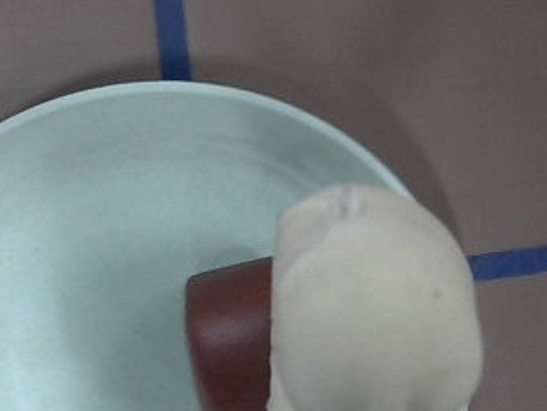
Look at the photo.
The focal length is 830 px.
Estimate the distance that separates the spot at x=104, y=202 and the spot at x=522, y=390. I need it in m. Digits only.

0.168

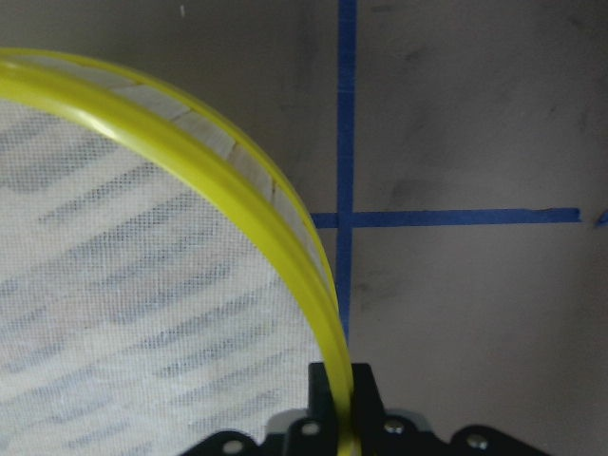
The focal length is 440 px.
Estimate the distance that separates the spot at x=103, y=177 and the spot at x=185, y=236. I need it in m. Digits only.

0.031

